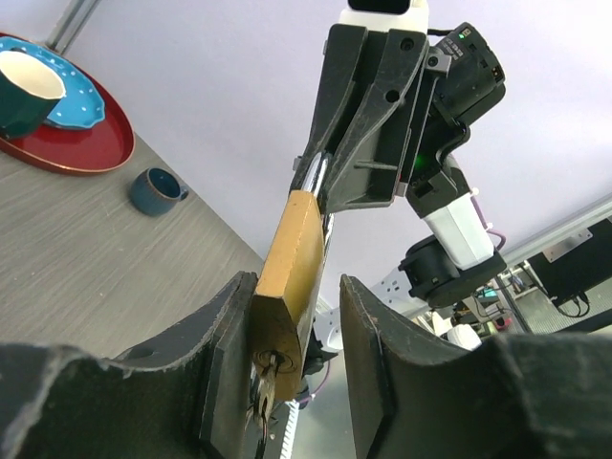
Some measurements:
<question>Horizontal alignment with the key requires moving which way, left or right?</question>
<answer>Left.</answer>
